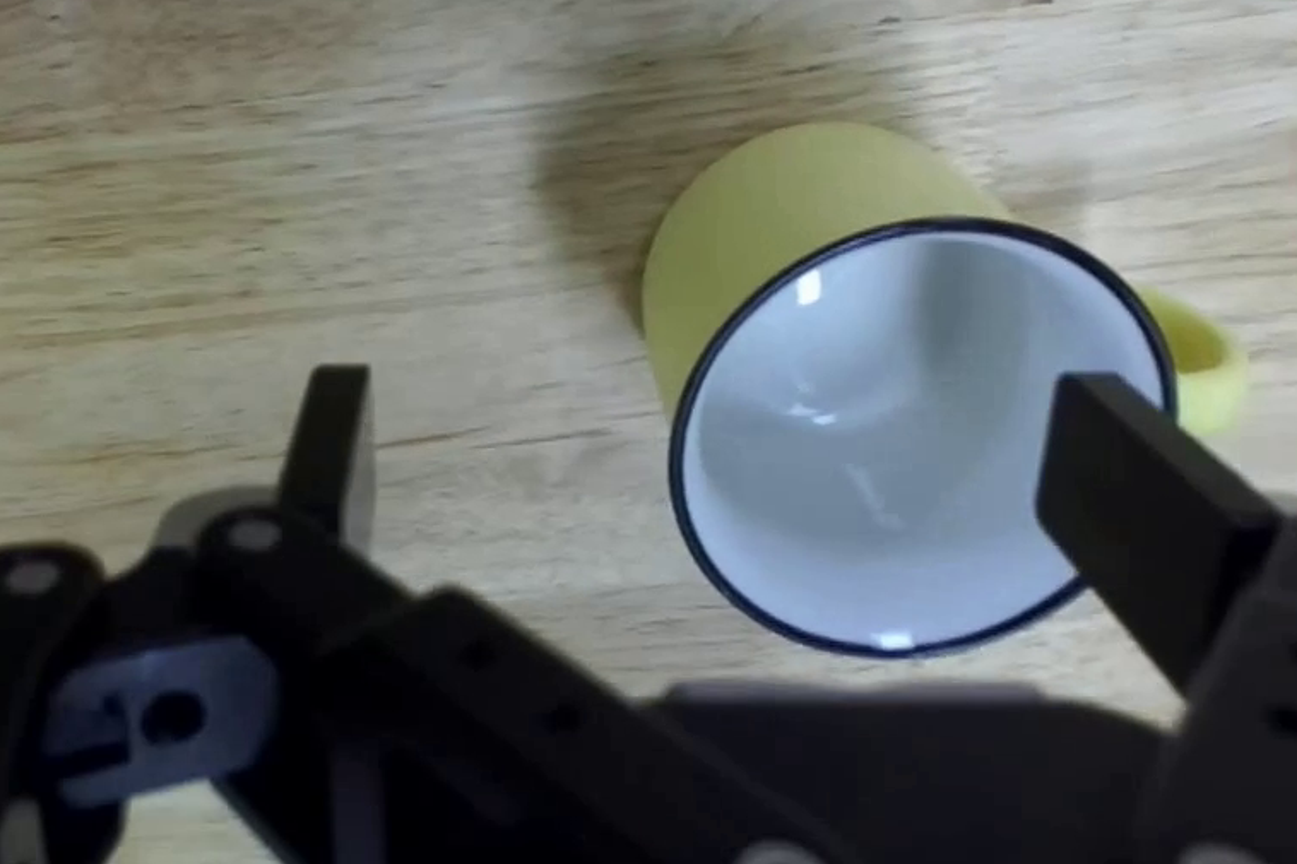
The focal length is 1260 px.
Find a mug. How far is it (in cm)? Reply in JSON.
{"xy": [873, 320], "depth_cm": 31.6}
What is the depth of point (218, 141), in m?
0.302
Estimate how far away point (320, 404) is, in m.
0.144
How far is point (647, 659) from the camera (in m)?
0.364
